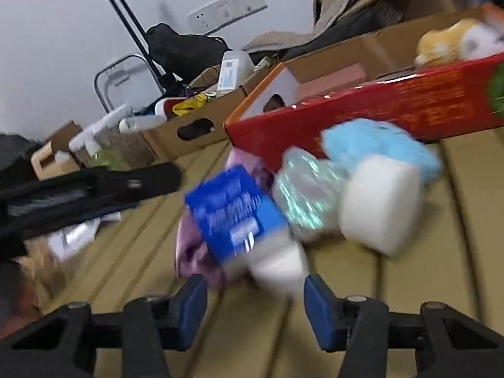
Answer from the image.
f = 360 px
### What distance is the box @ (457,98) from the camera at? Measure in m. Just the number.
0.263

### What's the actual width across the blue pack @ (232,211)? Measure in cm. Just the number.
5.3

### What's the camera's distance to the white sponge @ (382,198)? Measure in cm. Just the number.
20.1

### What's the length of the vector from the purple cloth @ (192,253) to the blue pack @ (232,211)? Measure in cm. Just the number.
5.0

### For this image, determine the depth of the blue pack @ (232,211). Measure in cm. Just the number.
24.6

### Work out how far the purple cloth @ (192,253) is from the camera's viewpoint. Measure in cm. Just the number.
26.7

